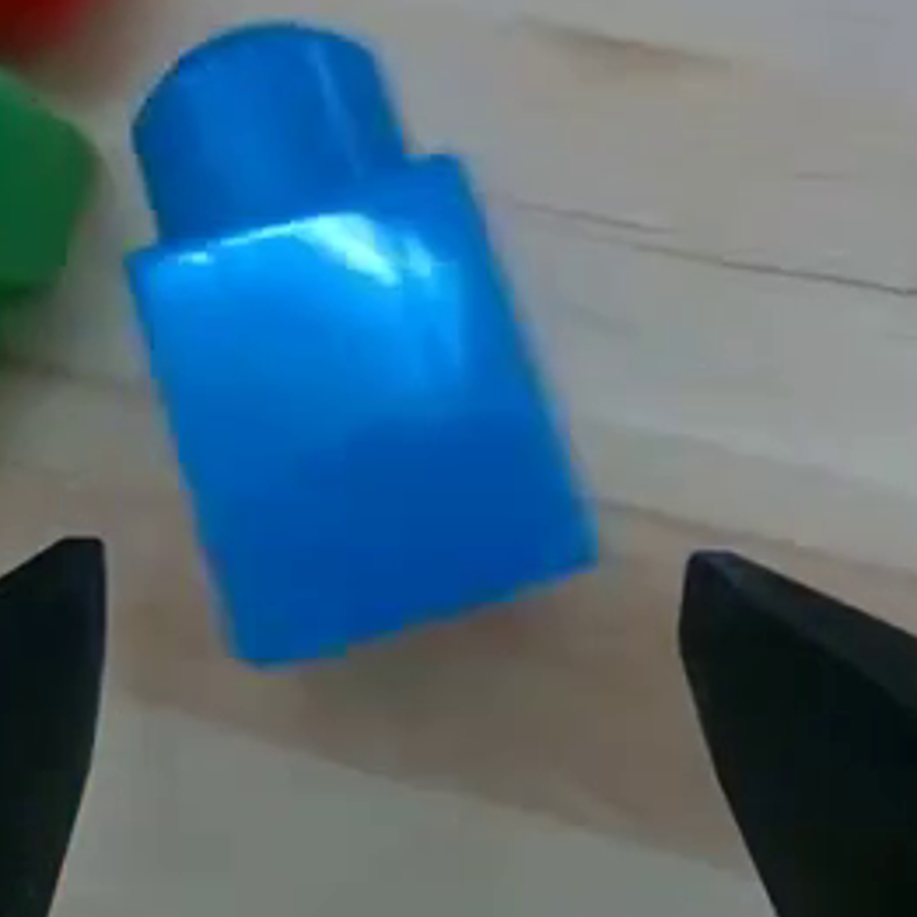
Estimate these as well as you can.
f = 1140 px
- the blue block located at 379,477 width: 3.2 cm
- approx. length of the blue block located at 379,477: 5.7 cm
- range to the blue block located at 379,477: 9.7 cm
